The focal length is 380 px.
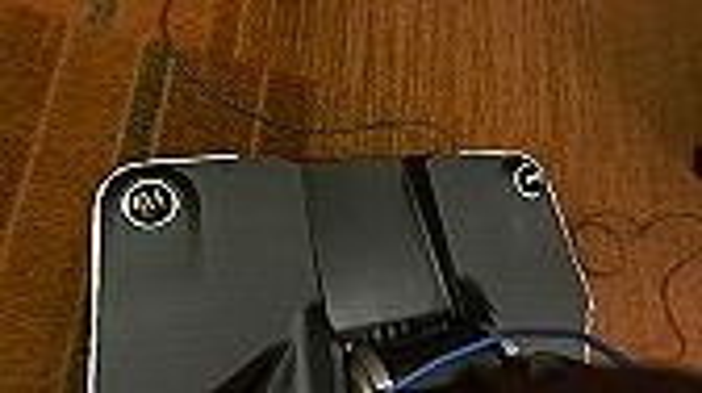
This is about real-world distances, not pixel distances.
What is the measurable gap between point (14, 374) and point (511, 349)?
70.0 cm

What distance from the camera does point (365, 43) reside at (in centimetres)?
91.5

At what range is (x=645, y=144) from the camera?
1.099 meters

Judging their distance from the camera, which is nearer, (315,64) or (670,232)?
(315,64)

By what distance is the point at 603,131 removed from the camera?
1.068 meters

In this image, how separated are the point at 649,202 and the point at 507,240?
2.435 ft

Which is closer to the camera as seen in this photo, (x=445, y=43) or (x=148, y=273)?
(x=148, y=273)

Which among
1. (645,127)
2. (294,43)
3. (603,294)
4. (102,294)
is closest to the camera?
(102,294)

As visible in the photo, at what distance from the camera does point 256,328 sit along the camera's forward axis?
1.335 ft

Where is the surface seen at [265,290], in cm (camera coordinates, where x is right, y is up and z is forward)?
(-9.5, -10.4, 42.1)

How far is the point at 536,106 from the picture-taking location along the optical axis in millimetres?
1033

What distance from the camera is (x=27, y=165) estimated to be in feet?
2.076

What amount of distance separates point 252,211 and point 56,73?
53.0 cm

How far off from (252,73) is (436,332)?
2.102 ft

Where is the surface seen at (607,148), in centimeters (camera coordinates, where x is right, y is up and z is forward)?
(72.1, 13.6, 106.3)

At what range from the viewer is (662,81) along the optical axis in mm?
1150

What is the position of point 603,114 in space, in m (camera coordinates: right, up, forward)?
(0.713, 0.232, 1.069)

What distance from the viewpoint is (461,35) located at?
1008 millimetres

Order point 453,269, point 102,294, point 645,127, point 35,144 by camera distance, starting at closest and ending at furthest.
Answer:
point 102,294 → point 453,269 → point 35,144 → point 645,127

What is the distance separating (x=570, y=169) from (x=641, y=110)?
34.6cm

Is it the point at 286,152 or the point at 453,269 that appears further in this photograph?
the point at 286,152

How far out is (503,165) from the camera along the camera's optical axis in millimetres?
607

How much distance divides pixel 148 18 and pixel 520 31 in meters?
0.941
